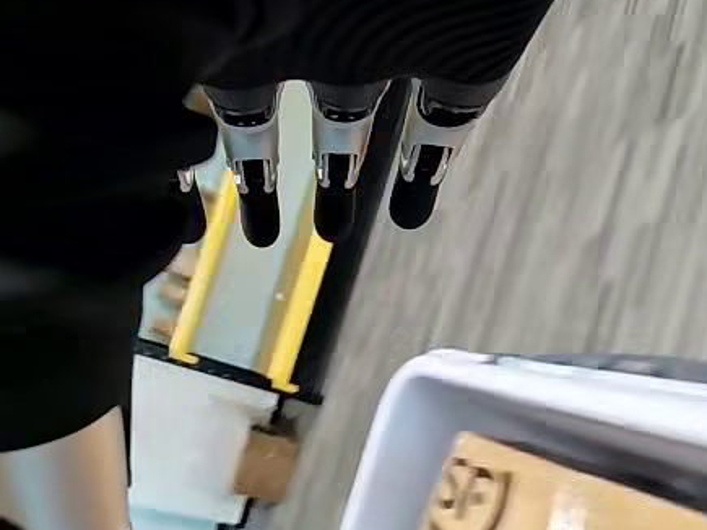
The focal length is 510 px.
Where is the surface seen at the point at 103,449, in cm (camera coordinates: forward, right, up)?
(6.5, -3.4, -2.5)

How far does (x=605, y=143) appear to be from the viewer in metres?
0.87

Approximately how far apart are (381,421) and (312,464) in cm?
117.1

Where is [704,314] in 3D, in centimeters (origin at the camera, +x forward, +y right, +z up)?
(64.6, 41.9, -6.2)

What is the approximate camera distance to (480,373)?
0.29m

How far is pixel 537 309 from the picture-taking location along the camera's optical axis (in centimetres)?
88.3

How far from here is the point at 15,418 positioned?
0.06 m

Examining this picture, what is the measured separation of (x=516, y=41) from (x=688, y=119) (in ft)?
2.66

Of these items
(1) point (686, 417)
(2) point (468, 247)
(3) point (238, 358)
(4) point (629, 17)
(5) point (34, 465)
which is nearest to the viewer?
(5) point (34, 465)

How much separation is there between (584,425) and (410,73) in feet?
0.69

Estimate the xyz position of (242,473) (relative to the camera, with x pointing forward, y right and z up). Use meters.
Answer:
(1.502, -0.340, -0.647)

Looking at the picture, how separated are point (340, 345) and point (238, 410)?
445mm

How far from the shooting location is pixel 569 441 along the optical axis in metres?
0.27

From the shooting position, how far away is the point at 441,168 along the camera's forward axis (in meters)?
0.15

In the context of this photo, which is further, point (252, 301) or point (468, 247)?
point (252, 301)

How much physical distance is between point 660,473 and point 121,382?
0.25 m

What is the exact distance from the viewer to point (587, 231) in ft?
2.77

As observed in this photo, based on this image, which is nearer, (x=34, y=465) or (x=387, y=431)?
(x=34, y=465)

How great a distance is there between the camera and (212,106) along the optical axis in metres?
0.13

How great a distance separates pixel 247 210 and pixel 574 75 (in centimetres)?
96.3

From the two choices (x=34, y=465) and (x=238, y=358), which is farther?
(x=238, y=358)

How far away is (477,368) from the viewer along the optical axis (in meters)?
0.30

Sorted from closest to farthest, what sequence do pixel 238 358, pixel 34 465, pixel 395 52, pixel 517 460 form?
pixel 34 465, pixel 395 52, pixel 517 460, pixel 238 358
